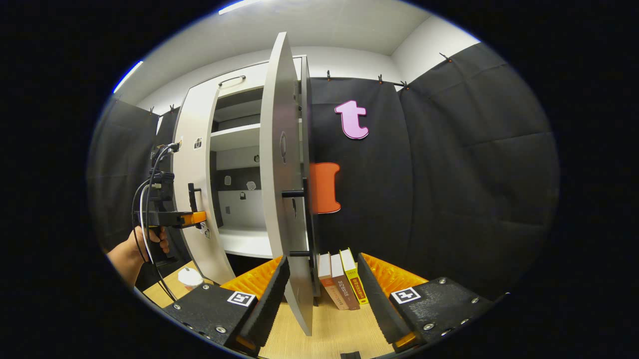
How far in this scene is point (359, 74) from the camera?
0.82 m

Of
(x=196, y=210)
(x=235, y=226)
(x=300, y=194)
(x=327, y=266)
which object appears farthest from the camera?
(x=235, y=226)

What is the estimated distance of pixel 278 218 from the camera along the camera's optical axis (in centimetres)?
16.5

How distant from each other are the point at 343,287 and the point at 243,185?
25.72 inches

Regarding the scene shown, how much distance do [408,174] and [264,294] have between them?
0.88m

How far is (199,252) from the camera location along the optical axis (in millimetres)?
300

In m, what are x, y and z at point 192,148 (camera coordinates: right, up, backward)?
(-0.306, 0.095, -0.281)

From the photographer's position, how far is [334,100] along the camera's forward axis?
0.80m

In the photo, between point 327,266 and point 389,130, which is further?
point 389,130

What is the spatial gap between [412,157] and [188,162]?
3.239 ft

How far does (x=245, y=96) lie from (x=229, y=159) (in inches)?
15.00

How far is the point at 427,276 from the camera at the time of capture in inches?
23.23

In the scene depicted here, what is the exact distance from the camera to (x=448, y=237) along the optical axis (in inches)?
20.67

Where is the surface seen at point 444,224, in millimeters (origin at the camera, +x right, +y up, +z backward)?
(588, -220, -568)

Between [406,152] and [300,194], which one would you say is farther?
[406,152]

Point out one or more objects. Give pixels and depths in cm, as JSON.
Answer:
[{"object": "handle", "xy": [191, 197], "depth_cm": 24.1}]

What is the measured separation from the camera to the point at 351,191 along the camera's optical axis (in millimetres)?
808

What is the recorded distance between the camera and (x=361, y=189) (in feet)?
2.64
